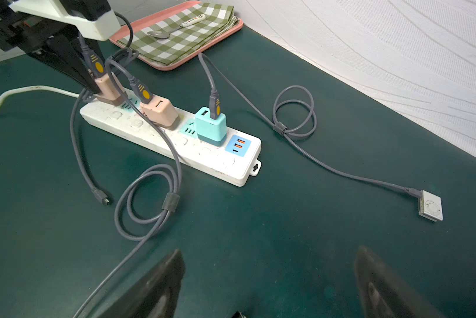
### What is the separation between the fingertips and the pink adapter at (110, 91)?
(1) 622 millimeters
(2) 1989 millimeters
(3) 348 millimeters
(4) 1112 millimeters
(3) 348 millimeters

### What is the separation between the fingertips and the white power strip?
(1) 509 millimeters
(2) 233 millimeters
(2) 233 millimeters

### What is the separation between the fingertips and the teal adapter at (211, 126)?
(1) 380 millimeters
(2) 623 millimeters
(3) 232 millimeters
(3) 232 millimeters

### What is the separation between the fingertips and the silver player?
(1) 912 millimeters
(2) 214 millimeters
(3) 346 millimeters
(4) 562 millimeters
(3) 346 millimeters

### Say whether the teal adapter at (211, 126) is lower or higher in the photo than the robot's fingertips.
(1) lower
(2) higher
(2) higher

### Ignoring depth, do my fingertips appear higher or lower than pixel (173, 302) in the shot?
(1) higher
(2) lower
(1) higher

